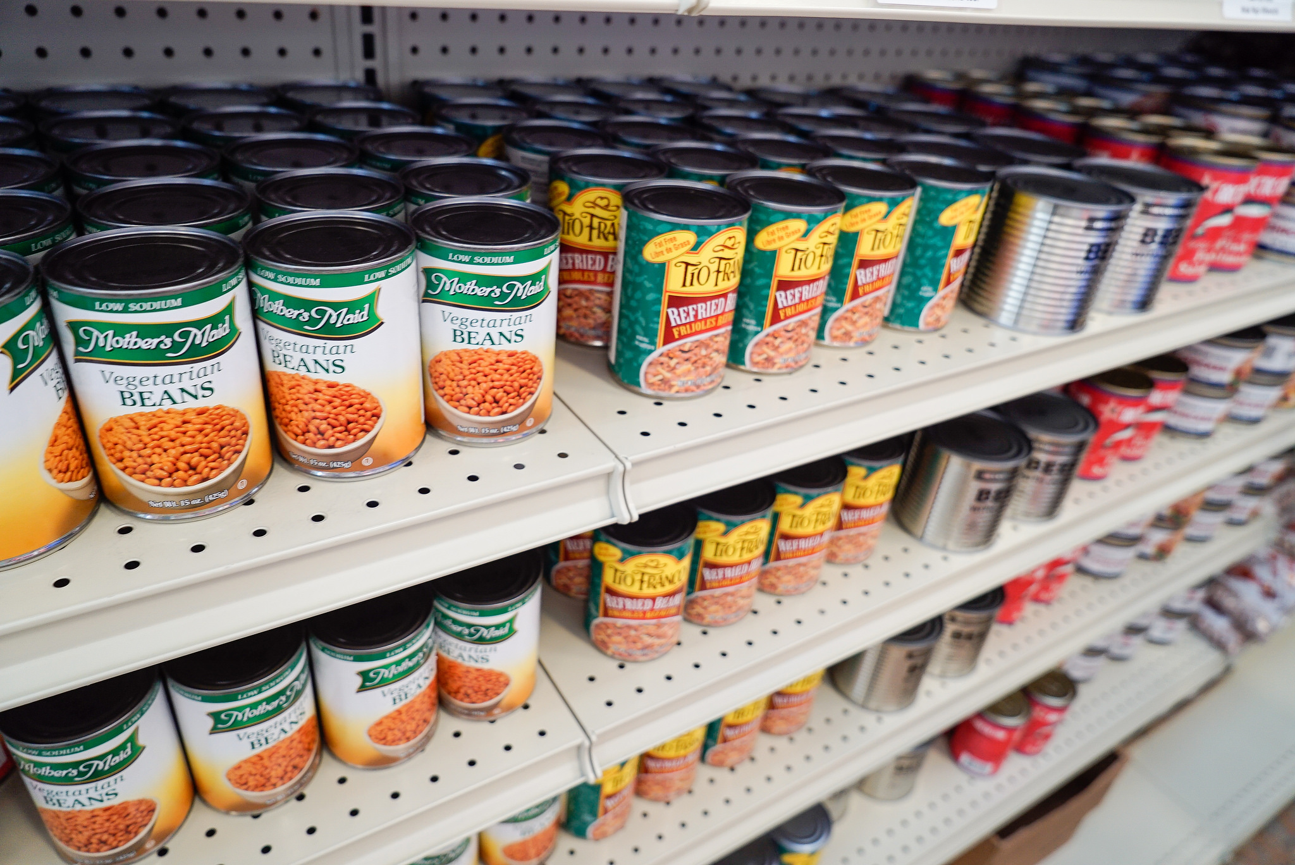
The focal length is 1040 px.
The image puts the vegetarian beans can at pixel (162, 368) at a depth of 39.0 cm.
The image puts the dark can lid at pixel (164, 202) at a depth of 45.4 cm.
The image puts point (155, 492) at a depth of 41.8 cm.
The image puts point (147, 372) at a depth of 38.9 cm.
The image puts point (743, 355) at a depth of 58.9 cm.
